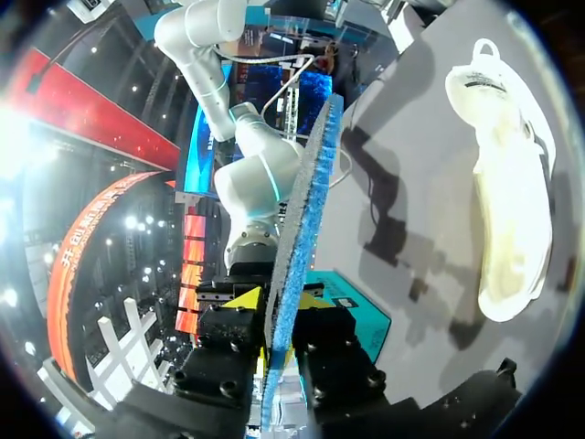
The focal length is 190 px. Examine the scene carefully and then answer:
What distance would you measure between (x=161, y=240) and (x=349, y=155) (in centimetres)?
611.0

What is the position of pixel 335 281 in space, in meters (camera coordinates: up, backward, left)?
(-0.198, -0.581, -0.155)

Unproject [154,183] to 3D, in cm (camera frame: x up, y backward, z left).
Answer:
(99.9, -445.0, 370.8)

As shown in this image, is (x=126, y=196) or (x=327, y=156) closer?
(x=327, y=156)

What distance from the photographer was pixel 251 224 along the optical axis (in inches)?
12.50

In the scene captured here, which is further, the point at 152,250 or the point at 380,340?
the point at 152,250

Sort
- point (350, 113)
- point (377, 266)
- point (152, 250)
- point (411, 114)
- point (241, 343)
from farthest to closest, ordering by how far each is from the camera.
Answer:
point (152, 250) → point (350, 113) → point (377, 266) → point (411, 114) → point (241, 343)

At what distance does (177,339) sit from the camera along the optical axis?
4.948 metres

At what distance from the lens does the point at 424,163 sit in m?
0.279

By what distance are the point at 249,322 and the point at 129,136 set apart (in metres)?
4.622

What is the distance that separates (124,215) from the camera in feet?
11.640

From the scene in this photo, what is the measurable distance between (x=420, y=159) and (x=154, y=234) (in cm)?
612.6

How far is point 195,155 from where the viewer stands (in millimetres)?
2101

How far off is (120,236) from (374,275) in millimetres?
5280

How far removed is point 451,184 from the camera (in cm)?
21.9

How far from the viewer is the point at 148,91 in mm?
3345

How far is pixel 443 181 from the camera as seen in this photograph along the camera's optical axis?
0.235m
